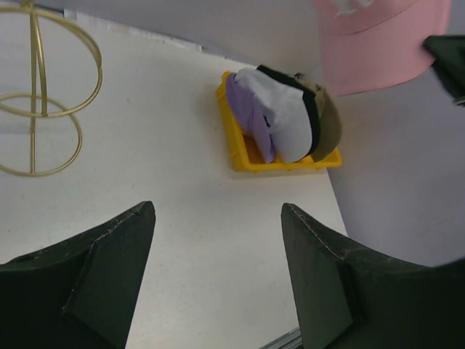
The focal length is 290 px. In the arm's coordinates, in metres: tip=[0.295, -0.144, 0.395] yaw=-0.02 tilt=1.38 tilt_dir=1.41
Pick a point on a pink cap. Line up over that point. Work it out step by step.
Pink cap: at (372, 39)
Where the gripper would land: (80, 276)
Gap right in the picture ≈ 0.203 m
Gap up in the picture ≈ 0.251 m
Picture right, in the arm's axes = (cos(yaw), sin(yaw)) = (cos(-0.02), sin(-0.02)) = (1.000, -0.020)
Picture up, in the arm's axes = (-sin(yaw), cos(yaw)) = (0.020, 1.000)
Move = gap right × picture right + gap up × picture up = 0.203 × (1.000, -0.020) + 0.251 × (0.020, 1.000) = (0.208, 0.247) m
New position = tip + move = (0.295, -0.144) + (0.208, 0.247) = (0.503, 0.103) m
Length of the move = √(0.208² + 0.247²) = 0.323 m
Lined up before moving (within 0.02 m)? 0.323 ≥ 0.02, so no
